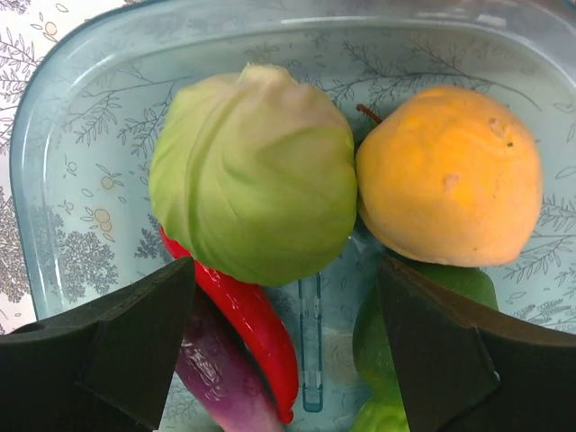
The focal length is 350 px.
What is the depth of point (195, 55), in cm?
20.4
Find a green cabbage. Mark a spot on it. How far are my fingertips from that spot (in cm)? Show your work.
Where the fingertips would meet: at (285, 265), depth ≈ 14.9 cm
Green cabbage: at (253, 182), depth ≈ 12.5 cm
Forward = object depth - fingertip depth = 12.5 - 14.9 = -2.4 cm
Right of the fingertips ≈ -1.1 cm
Down from the fingertips ≈ -3.2 cm
Straight-line distance = √(forward² + right² + down²) = √((-2.4)² + (-1.1)² + (-3.2)²) = 4.1 cm
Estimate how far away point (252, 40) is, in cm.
19.7
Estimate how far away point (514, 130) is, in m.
0.127
